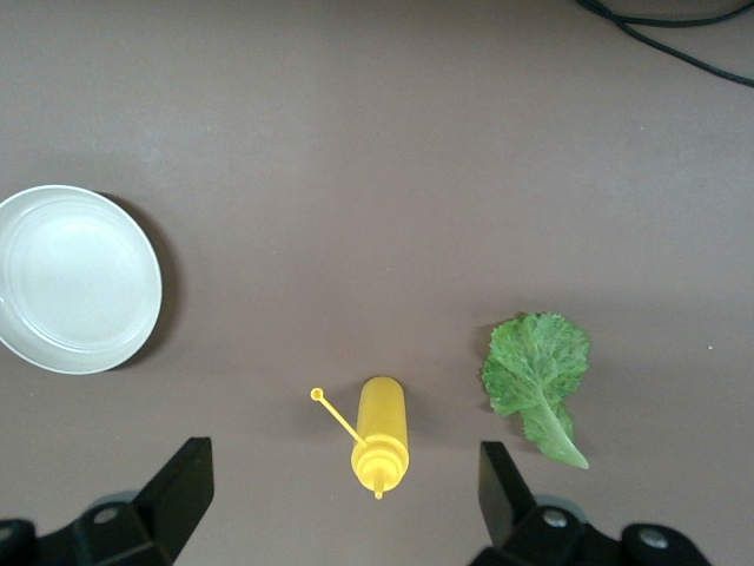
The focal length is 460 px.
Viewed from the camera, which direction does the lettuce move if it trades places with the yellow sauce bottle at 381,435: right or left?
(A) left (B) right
A

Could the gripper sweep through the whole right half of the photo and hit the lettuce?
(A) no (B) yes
B

